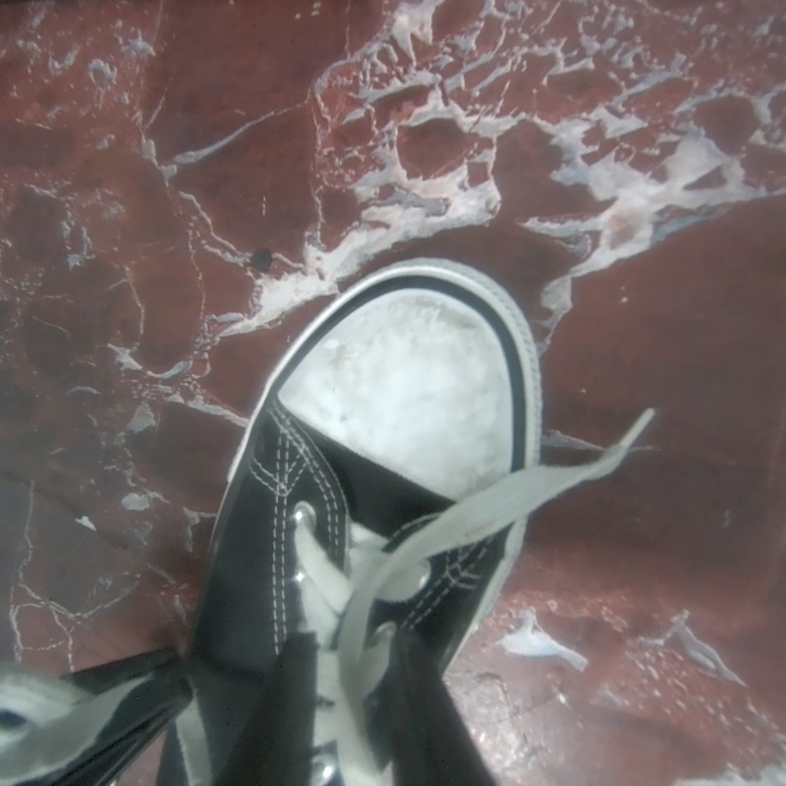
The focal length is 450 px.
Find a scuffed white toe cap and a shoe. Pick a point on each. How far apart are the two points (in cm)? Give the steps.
Scuffed white toe cap: pixel (399, 386), depth ≈ 11.8 cm
Shoe: pixel (385, 478), depth ≈ 11.7 cm
Gap across the image ≈ 2.2 cm
Depth gap = 11.8 − 11.7 = 0.1 cm
Straight-line distance = √(gap across the image² + depth gap²) = √(2.2² + 0.1²) = 2.2 cm
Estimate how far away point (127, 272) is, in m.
0.192
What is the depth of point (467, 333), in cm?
11.4
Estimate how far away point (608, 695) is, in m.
0.139
